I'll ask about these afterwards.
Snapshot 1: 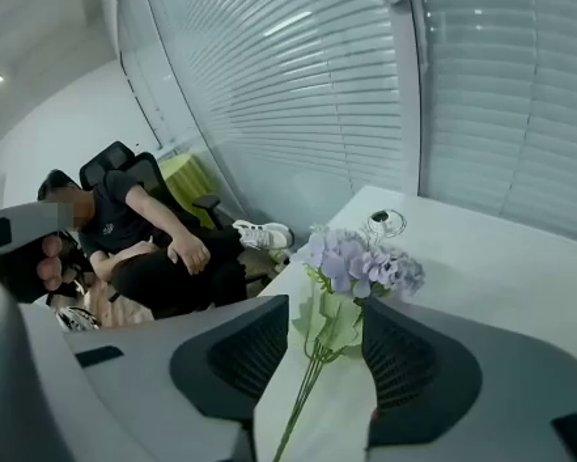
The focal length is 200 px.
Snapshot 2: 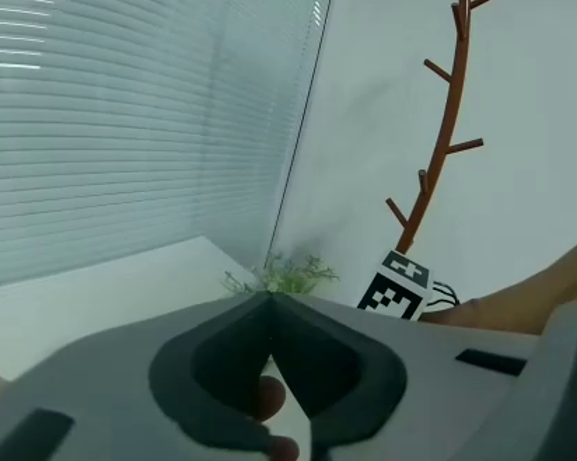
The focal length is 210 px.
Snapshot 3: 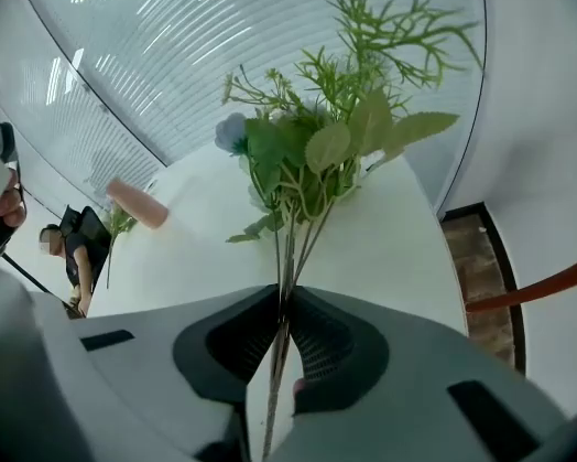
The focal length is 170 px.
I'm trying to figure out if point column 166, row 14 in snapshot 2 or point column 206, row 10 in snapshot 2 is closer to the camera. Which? It looks like point column 166, row 14 in snapshot 2 is nearer.
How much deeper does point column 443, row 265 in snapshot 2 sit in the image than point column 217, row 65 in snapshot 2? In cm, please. by 38.7 centimeters
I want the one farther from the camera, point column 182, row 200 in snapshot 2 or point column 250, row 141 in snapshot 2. Looks like point column 250, row 141 in snapshot 2.
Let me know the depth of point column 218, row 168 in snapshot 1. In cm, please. 120.3 centimeters.
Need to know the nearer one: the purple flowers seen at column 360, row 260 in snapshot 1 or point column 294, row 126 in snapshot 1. That's the purple flowers seen at column 360, row 260 in snapshot 1.
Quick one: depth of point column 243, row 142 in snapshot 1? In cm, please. It's about 73.0 centimeters away.
